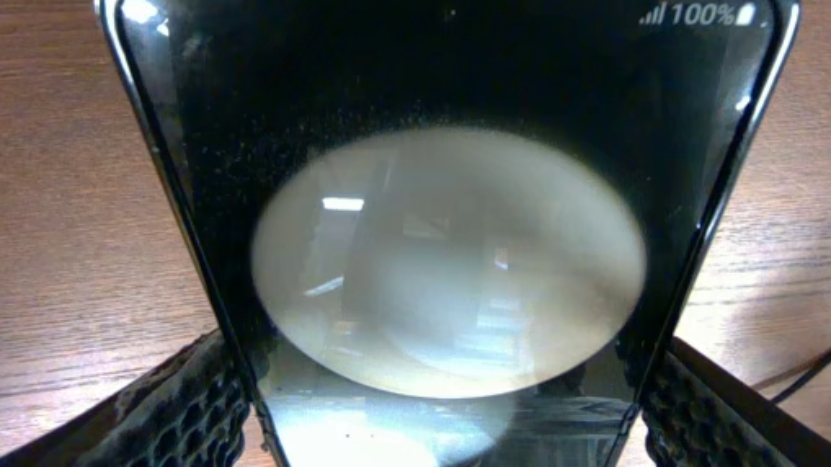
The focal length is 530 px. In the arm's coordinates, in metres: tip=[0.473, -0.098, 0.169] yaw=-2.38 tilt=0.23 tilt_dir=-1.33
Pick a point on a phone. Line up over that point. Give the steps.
Phone: at (449, 115)
Where the gripper would land: (450, 361)
Offset right in the image ≈ -0.002 m
Offset up in the image ≈ 0.047 m
Image right, in the arm's axes = (cos(yaw), sin(yaw)) = (cos(-2.38), sin(-2.38)) = (-0.724, -0.690)
Image up, in the arm's axes = (-sin(yaw), cos(yaw)) = (0.690, -0.724)
Move = offset right · image right + offset up · image up = -0.002 · (-0.724, -0.690) + 0.047 · (0.690, -0.724) = (0.034, -0.033) m
New position = tip + move = (0.473, -0.098) + (0.034, -0.033) = (0.507, -0.131) m
Distance to move = √(0.034² + (-0.033)²) = 0.047 m
Lined up before moving (within 0.02 m)? 0.047 ≥ 0.02, so no
